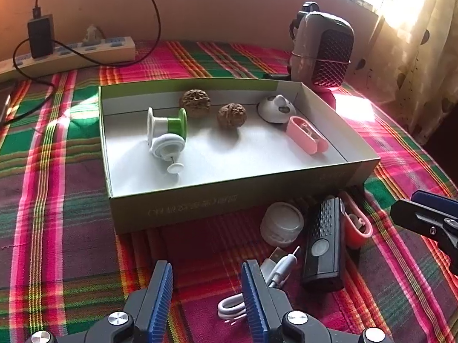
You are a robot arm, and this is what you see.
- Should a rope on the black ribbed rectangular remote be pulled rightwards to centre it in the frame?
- no
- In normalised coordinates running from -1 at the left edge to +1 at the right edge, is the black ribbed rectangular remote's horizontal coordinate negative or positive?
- positive
